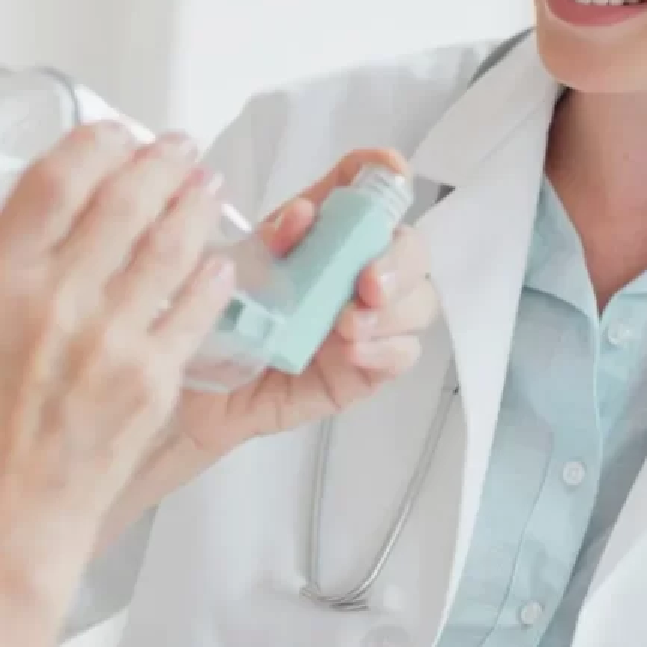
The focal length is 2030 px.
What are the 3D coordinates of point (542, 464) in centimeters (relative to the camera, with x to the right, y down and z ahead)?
(16, 10, 150)

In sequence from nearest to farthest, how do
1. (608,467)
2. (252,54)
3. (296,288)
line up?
(296,288) → (608,467) → (252,54)

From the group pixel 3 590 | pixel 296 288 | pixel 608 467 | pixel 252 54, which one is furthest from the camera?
pixel 252 54

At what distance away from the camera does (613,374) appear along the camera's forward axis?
5.02 ft

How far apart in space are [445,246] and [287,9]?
1.06 meters

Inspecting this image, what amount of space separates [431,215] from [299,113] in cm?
16

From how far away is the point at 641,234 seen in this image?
5.20ft

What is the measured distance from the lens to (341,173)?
3.98 ft

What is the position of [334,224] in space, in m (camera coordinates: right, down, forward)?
(0.01, -0.06, 1.13)

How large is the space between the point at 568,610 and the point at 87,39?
135cm

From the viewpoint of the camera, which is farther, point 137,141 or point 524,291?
point 524,291

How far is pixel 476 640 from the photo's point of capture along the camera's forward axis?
4.85ft

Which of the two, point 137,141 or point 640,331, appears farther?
point 640,331

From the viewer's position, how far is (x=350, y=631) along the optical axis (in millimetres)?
1473

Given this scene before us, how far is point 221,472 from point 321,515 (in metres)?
0.08

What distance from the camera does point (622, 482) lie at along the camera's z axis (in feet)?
4.92

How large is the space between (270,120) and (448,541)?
393mm

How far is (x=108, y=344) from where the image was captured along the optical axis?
0.89 m

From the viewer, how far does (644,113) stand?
1570mm

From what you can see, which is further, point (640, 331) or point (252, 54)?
point (252, 54)

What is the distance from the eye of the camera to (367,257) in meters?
1.14

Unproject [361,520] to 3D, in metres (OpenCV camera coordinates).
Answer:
(0.03, 0.14, 1.51)

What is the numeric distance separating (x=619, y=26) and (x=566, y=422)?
0.95ft
